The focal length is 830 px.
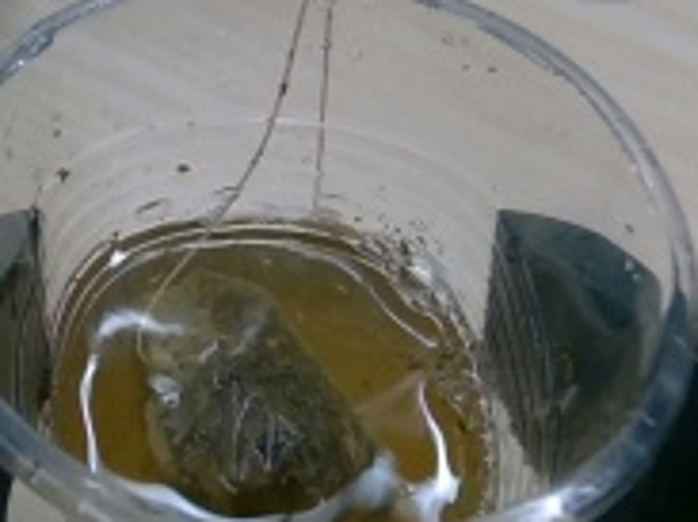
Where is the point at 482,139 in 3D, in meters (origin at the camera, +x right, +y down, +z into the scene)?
(0.016, -0.015, 0.107)

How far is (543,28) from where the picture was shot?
296 millimetres

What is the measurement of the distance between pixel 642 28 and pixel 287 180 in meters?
0.21

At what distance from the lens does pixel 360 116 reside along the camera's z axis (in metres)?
0.12

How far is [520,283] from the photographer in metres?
0.11

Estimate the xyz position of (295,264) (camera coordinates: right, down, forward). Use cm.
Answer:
(-0.9, 0.1, 14.0)

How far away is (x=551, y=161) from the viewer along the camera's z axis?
0.10 meters

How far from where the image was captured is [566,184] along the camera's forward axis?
9.7 cm

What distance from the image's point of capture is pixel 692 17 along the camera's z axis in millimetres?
311

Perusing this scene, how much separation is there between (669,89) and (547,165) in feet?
0.68

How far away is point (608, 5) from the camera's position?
1.017ft

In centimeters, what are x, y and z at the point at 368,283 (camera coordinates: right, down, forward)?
(0.2, 0.4, 13.7)

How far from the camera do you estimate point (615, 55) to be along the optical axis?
29.2cm

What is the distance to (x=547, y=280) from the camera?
10.0cm
